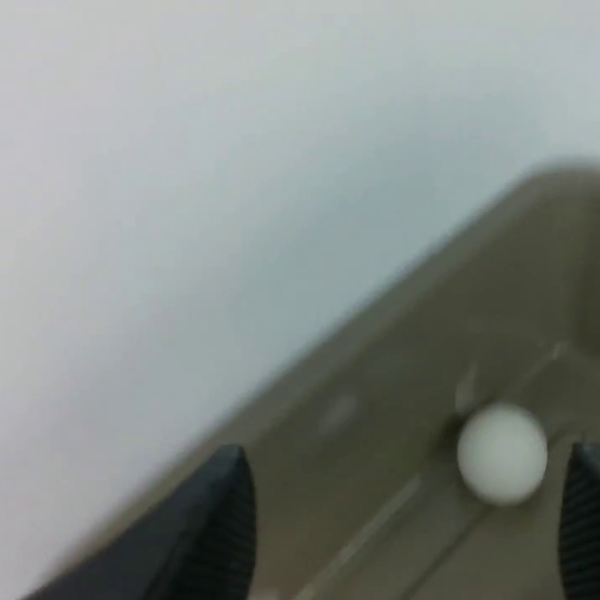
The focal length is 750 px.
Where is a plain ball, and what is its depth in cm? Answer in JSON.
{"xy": [501, 440], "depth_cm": 32.6}
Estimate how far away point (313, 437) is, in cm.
28.4
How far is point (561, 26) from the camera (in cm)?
28.3
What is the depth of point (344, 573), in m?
0.335
